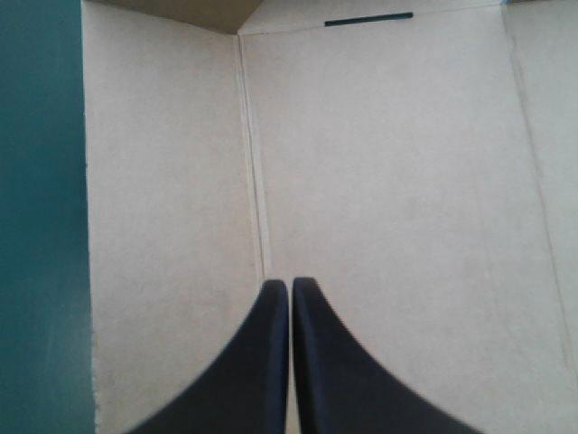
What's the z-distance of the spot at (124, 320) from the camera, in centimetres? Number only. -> 23.5
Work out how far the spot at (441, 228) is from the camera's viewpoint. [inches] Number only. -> 11.4
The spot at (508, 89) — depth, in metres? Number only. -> 0.301
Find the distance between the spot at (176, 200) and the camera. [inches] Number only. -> 10.5
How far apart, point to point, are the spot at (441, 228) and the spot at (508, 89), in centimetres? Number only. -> 10.5
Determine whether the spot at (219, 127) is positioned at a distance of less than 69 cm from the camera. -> Yes
